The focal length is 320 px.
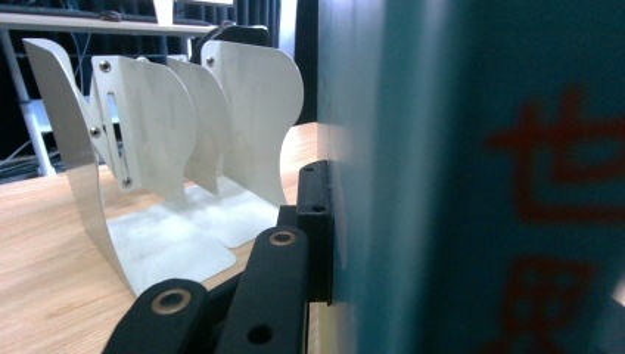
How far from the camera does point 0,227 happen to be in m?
0.303

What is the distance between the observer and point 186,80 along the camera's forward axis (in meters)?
0.315

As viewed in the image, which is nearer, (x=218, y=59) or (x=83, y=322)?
(x=83, y=322)

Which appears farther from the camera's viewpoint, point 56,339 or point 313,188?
point 56,339

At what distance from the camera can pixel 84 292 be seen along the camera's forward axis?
244 mm

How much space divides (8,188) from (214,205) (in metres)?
0.240

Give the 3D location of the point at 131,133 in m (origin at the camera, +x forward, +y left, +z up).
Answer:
(0.325, 0.184, 0.045)

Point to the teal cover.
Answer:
(479,177)

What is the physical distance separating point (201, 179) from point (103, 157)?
96 millimetres

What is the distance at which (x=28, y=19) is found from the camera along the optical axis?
1.127 meters

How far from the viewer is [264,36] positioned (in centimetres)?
108.2

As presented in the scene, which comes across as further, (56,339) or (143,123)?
(143,123)

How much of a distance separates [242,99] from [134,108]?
0.362 ft

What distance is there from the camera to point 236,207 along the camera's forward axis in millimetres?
370

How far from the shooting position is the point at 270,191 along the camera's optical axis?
1.237 feet

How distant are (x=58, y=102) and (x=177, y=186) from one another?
12.8 cm

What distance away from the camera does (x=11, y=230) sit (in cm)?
30.1

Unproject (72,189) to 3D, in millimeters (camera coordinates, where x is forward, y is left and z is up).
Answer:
(285, 215, -11)
